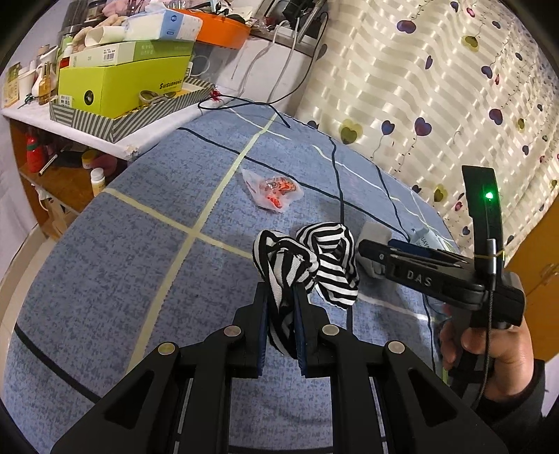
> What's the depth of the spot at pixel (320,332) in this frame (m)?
0.077 m
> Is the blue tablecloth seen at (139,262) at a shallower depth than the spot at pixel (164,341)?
No
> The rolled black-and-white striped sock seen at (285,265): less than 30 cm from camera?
Yes
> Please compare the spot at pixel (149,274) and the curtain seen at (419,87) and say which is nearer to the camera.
The spot at pixel (149,274)
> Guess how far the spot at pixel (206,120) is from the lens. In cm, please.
31.6 cm
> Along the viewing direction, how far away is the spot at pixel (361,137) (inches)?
21.3 in
